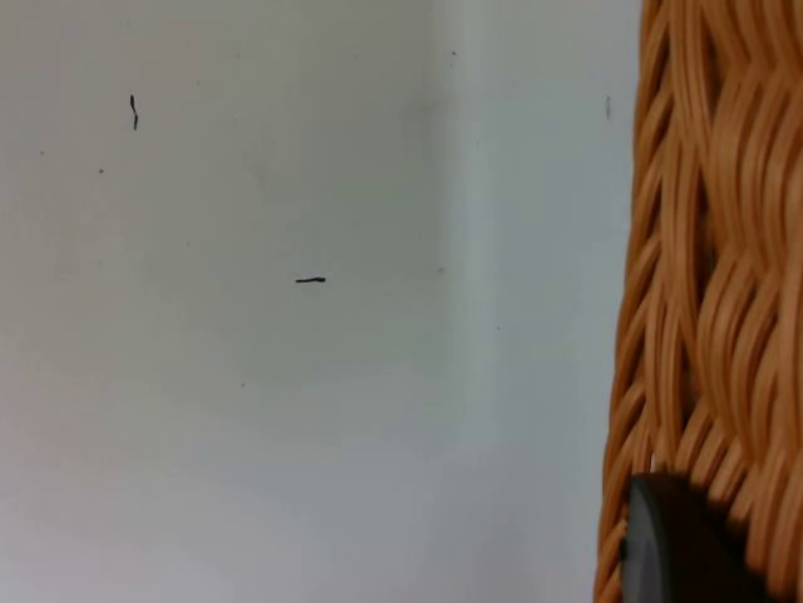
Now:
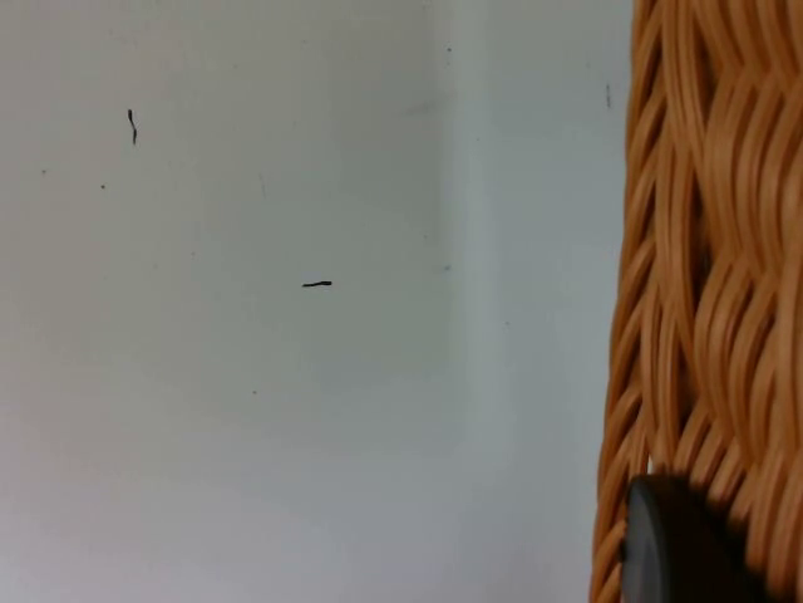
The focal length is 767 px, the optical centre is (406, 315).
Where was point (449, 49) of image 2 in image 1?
[453, 52]
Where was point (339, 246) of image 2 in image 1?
[334, 243]
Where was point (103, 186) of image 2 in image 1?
[101, 170]
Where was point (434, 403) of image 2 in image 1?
[422, 405]
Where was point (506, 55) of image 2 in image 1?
[509, 61]
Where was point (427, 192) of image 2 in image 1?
[424, 194]
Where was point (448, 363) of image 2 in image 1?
[437, 365]
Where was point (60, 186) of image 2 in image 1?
[57, 169]
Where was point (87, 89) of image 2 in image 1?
[88, 73]
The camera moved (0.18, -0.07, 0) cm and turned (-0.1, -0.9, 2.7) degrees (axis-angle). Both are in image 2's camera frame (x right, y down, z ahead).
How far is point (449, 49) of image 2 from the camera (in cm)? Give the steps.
In image 1: (453, 52)
Lens distortion: small
Corrected for the turn = (453, 52) rotated by (0.1, 0.9, -2.7) degrees = (453, 48)
Parallax in x = 453 - 449 = 4 px, too small to triangulate
Estimated depth ≈ 36.6 cm
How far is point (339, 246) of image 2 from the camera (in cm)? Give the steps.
In image 1: (334, 243)
Lens distortion: small
Corrected for the turn = (334, 243) rotated by (0.1, 0.9, -2.7) degrees = (343, 245)
Parallax in x = 343 - 339 = 4 px, too small to triangulate
Estimated depth ≈ 35.6 cm
